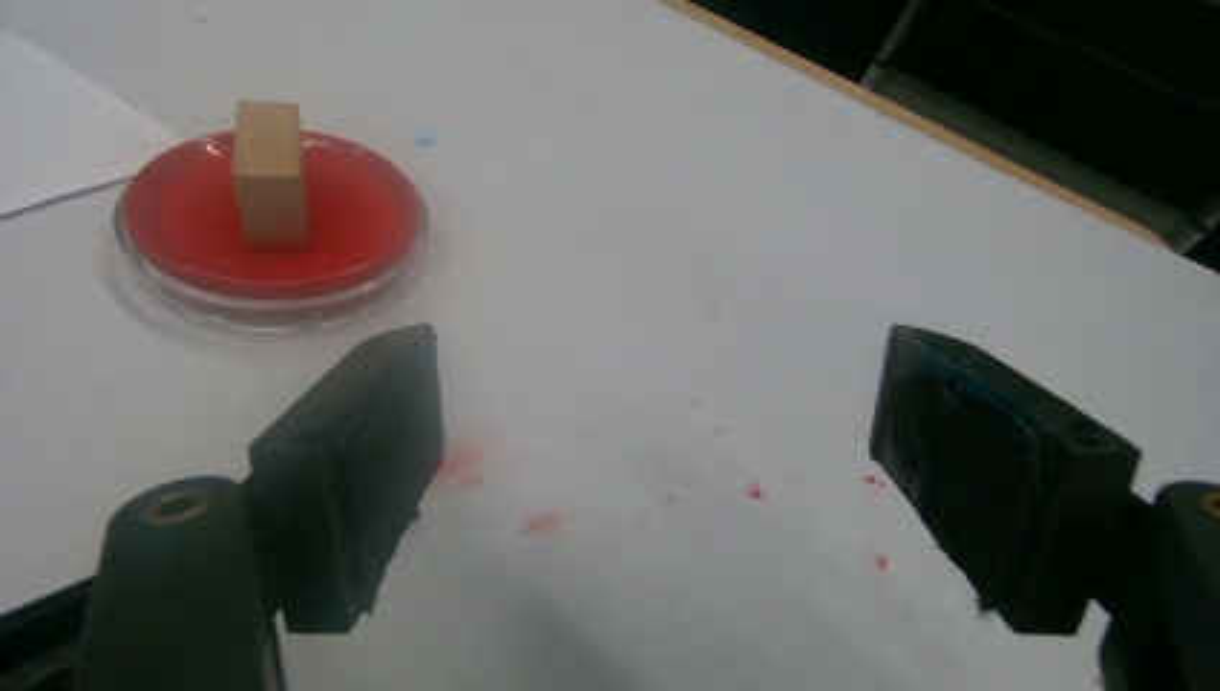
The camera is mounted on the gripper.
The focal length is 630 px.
- Please report the distance between the lens and the dish located at (363,220).
- Around 183 mm
- Looking at this photo, what's the depth of the block located at (269,171)?
- Around 152 mm
- how long is the block located at (269,171)
- Around 40 mm
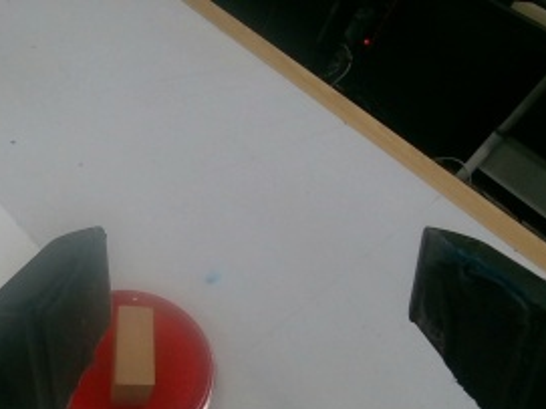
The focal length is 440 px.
- Please report the distance between the lens and the block located at (131,355).
- Around 171 mm
